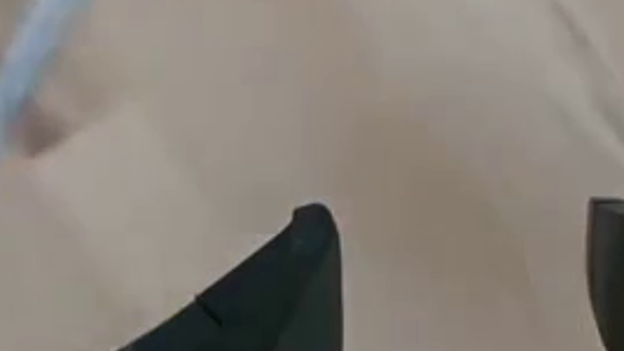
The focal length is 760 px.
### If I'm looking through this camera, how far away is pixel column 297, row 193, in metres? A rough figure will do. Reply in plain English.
The range from the camera to pixel column 297, row 193 is 0.19 metres.

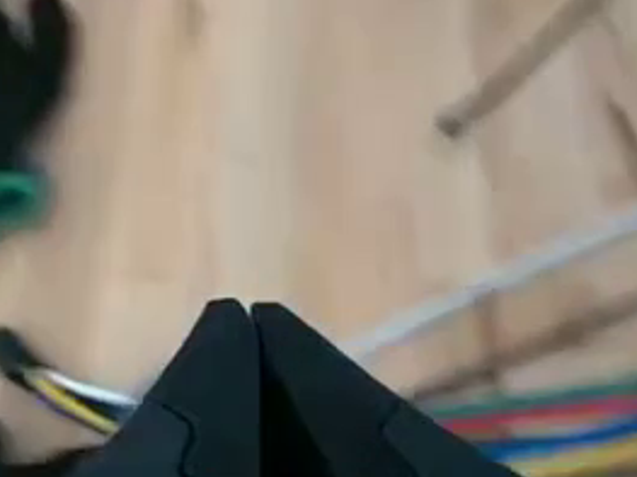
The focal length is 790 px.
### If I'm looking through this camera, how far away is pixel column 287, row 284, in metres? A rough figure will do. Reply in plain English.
The range from the camera to pixel column 287, row 284 is 0.36 metres.

